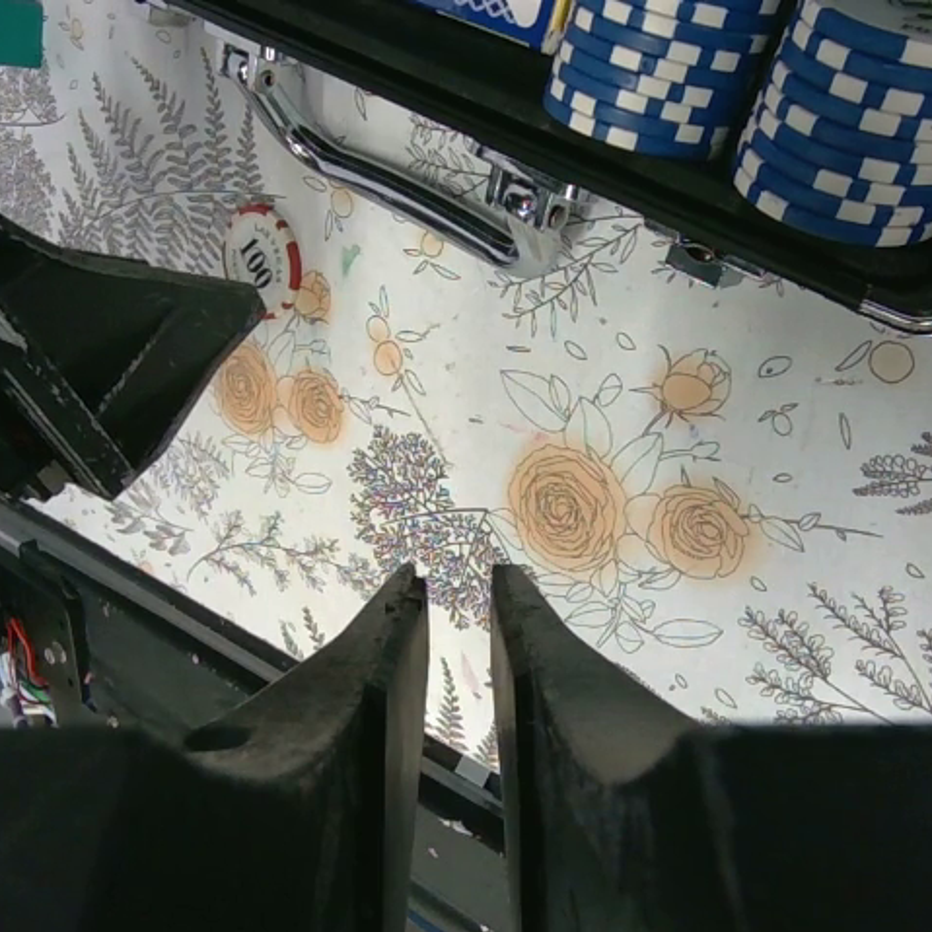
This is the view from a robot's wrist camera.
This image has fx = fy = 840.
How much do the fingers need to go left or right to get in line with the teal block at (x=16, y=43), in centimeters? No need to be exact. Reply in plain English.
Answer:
The side-to-side move that centers the gripper on the teal block at (x=16, y=43) is 19 cm to the left.
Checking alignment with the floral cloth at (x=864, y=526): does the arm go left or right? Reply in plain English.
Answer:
The side of the gripper that the floral cloth at (x=864, y=526) is on is the right.
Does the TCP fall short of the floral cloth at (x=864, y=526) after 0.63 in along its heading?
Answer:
yes
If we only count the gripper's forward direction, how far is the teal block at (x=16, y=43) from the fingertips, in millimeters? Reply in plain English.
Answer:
In the pointing direction, the distance still to close between the jaws and the teal block at (x=16, y=43) is 282 mm.
